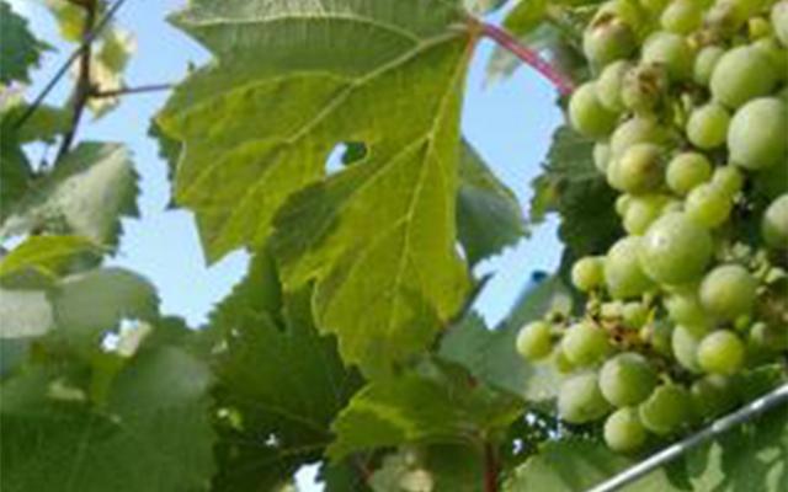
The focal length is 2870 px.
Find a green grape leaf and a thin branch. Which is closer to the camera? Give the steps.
Green grape leaf: at (421, 411), depth ≈ 71.9 cm
Thin branch: at (528, 57), depth ≈ 64.5 cm
Compare the depths: 64.5 < 71.9
Answer: thin branch
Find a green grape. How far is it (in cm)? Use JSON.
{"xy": [675, 250], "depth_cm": 53.3}
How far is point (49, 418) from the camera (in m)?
0.750
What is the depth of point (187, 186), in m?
0.670
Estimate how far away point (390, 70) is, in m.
0.674
